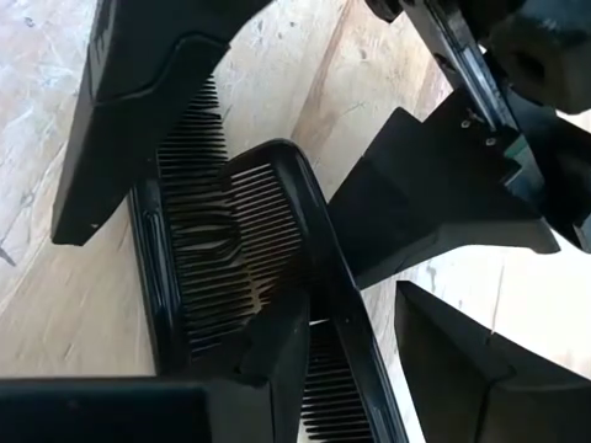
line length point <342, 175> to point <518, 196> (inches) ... 2.4
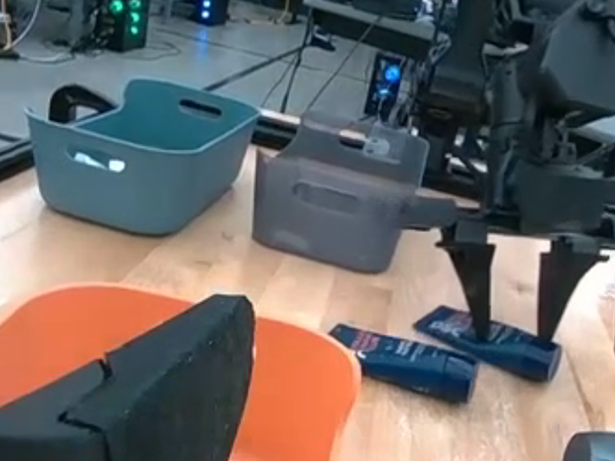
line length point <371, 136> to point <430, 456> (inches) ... 10.2
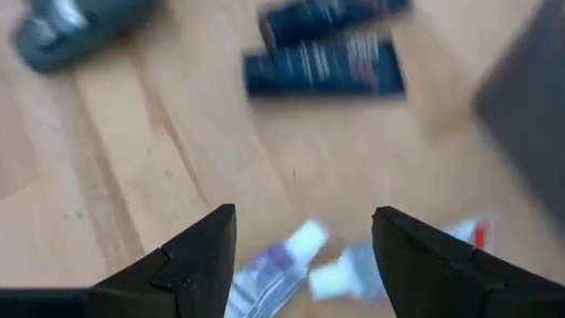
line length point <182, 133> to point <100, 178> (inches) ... 2.3
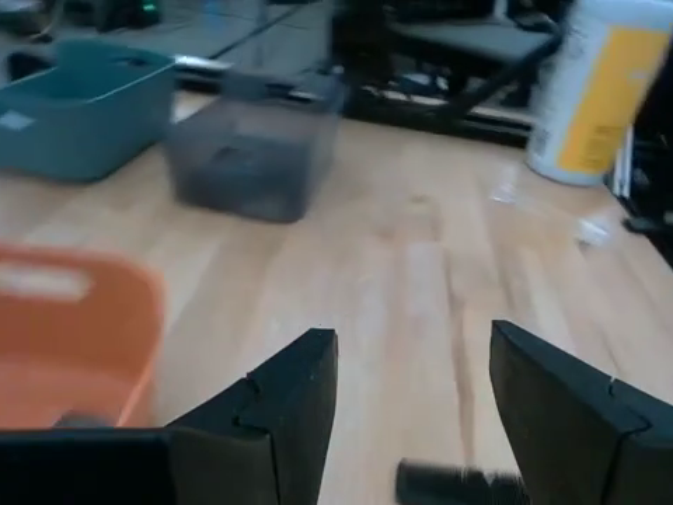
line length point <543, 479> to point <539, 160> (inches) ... 22.4
